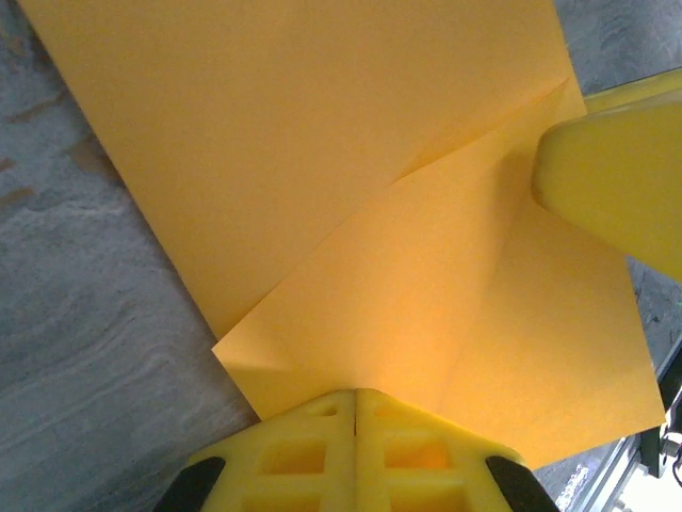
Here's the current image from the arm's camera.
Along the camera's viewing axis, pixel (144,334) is 0.06 metres out.
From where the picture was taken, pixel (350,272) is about 0.08 metres away.
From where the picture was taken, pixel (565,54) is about 0.09 metres away.
